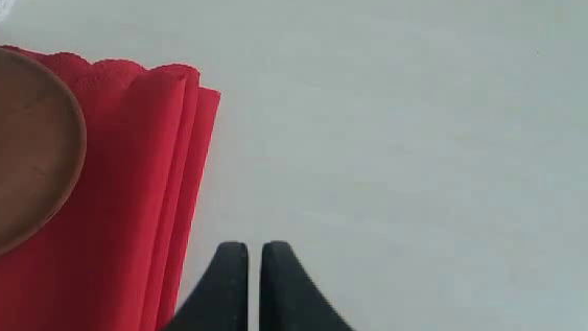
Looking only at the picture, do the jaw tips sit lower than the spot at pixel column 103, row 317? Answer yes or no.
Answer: no
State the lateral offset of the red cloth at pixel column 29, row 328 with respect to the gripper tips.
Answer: left 108 mm
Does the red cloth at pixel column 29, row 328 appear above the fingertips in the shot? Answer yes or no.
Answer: no
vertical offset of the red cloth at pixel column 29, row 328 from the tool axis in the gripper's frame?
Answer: down 107 mm
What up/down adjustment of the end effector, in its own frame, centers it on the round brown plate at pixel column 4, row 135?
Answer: down 34 mm
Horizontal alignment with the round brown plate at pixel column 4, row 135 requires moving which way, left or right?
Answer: left
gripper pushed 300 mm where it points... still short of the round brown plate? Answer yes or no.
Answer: no
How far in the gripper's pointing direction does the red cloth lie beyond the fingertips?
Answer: 107 mm
